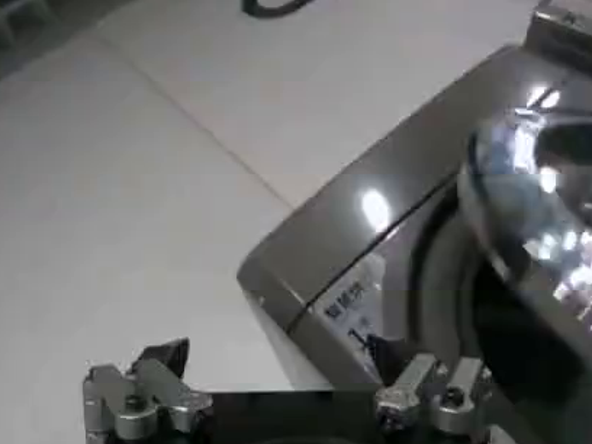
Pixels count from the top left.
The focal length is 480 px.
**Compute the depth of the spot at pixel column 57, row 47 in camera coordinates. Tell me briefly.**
The camera is 2.52 m from the spot at pixel column 57, row 47.

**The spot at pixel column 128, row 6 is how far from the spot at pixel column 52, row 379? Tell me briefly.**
Roughly 2.05 m.

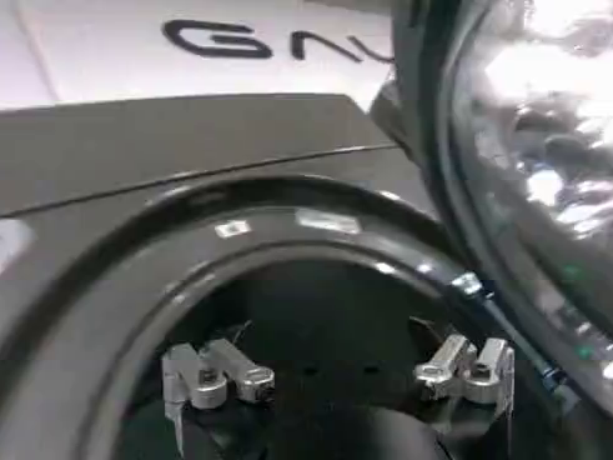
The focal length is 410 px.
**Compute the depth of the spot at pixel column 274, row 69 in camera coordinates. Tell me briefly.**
The camera is 2.25 m from the spot at pixel column 274, row 69.

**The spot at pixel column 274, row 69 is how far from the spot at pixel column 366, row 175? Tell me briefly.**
Roughly 1.91 m.

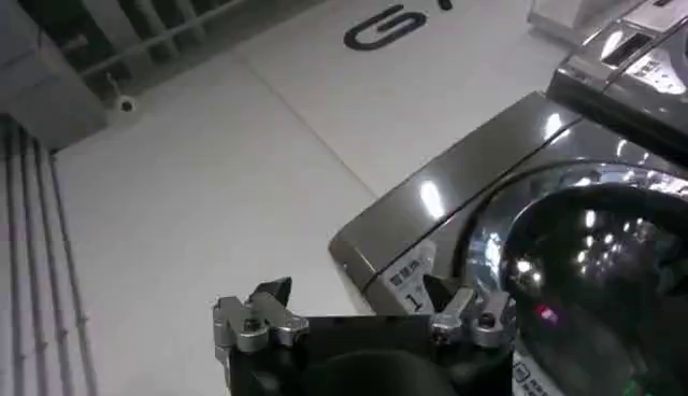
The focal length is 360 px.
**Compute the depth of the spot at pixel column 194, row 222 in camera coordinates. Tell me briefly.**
The camera is 1.84 m from the spot at pixel column 194, row 222.

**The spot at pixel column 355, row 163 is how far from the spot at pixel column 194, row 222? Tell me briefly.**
Roughly 0.89 m.

